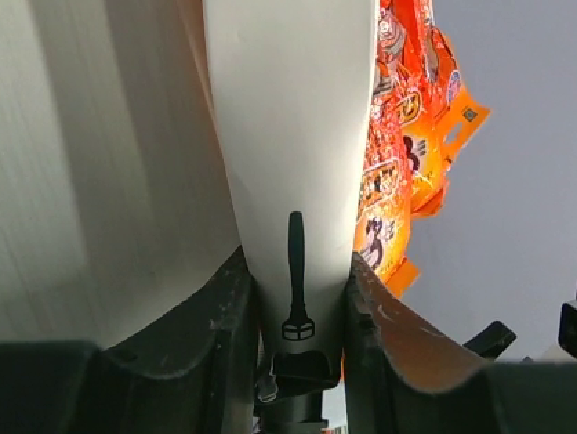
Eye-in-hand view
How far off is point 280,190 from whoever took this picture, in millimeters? 108 millimeters
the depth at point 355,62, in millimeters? 97 millimeters
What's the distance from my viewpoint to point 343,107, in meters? 0.100 meters
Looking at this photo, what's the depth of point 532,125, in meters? 0.722 meters
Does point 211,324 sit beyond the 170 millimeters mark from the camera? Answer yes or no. No
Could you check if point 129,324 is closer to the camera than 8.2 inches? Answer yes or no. Yes
